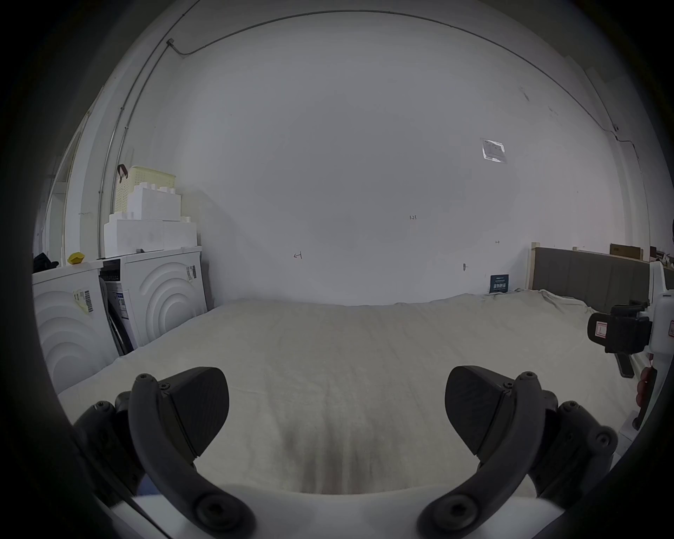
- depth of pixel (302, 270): 1.086 m.
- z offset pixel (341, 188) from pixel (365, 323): 0.245 m.
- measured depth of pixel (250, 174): 1.026 m.
